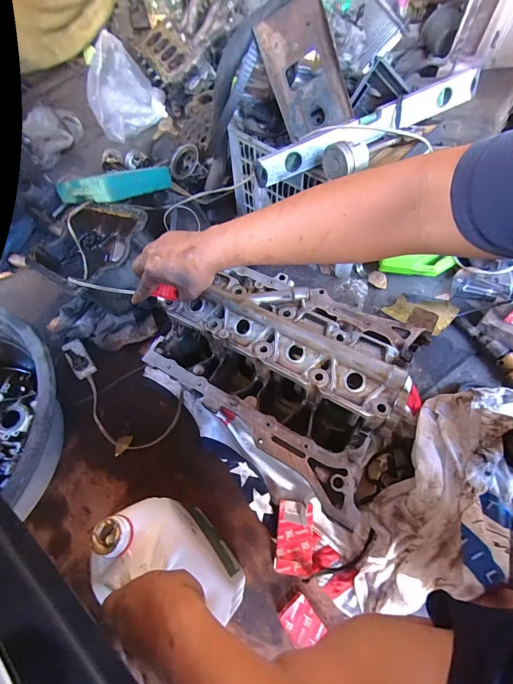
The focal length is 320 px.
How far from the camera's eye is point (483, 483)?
1.746 feet

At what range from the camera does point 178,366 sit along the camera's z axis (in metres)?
0.50

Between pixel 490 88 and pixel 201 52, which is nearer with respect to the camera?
pixel 490 88

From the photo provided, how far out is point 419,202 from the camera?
275 millimetres

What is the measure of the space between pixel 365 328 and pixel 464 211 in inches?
10.99

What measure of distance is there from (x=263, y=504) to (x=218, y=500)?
0.286 ft

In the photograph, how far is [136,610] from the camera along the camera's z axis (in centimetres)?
28.6

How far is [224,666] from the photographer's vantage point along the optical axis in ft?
0.75

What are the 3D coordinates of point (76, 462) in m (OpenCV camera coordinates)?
(-0.372, 0.248, 0.665)

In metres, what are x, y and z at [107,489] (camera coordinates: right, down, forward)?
(-0.294, 0.291, 0.637)

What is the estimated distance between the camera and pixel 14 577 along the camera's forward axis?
21.5cm

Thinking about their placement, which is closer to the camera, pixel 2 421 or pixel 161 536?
pixel 161 536

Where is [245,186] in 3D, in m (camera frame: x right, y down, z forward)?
(-0.030, -0.422, 0.873)

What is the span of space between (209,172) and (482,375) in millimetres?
858

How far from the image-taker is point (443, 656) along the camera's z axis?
26.4 cm

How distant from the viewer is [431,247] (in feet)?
0.97

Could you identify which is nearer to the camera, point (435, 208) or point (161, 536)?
point (435, 208)

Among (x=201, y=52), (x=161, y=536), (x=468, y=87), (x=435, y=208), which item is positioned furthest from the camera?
(x=201, y=52)

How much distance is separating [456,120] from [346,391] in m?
0.95

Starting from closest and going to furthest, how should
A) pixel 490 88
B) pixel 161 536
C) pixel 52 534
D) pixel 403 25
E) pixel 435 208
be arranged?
pixel 435 208
pixel 161 536
pixel 52 534
pixel 490 88
pixel 403 25

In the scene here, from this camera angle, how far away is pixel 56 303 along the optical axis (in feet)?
2.95

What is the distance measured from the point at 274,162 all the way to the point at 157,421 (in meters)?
0.59

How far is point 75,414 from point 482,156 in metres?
0.79
